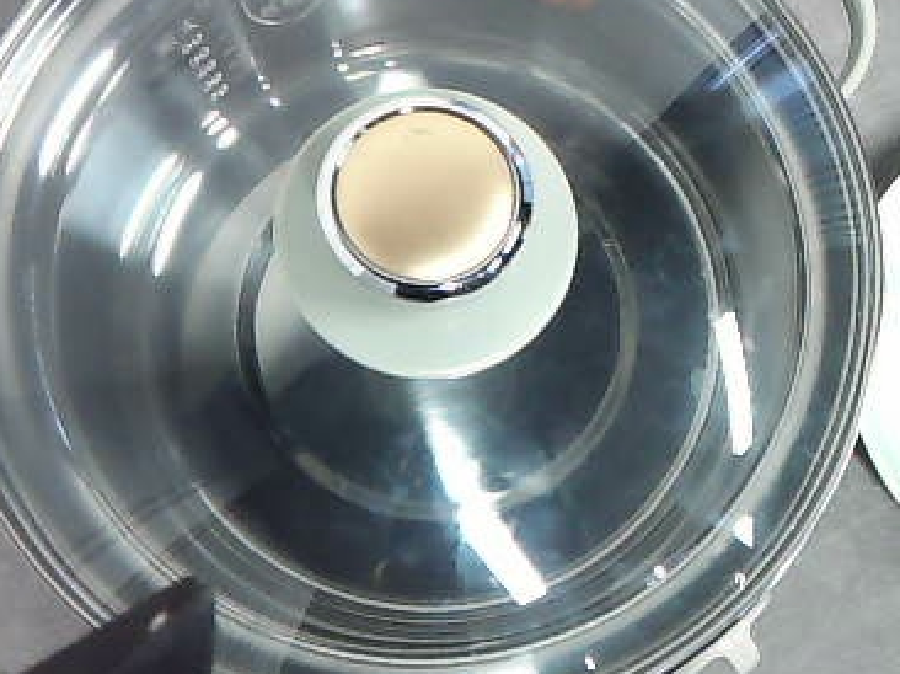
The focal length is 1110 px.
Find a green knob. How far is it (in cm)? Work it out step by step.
Location: (421, 229)
Endpoints: (277, 210), (573, 257)
Apparent size = sqrt((573 - 277)^2 + (257 - 210)^2) = 300 px
Real size: about 7.0 cm
Distance from the camera = focal length * real size / apparent size = 1110 * 7.0 / 300 = 25.9 cm
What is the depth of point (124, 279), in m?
0.333
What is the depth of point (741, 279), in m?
0.379
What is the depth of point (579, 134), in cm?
40.5
